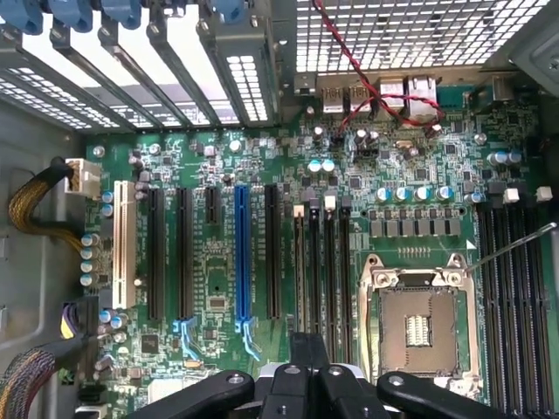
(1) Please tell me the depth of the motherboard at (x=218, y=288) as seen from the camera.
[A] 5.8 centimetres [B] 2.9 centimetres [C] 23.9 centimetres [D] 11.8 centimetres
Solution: C
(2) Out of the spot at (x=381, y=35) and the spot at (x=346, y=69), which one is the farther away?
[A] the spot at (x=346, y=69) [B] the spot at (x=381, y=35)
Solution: A
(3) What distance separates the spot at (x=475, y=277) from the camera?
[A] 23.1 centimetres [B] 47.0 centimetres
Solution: A
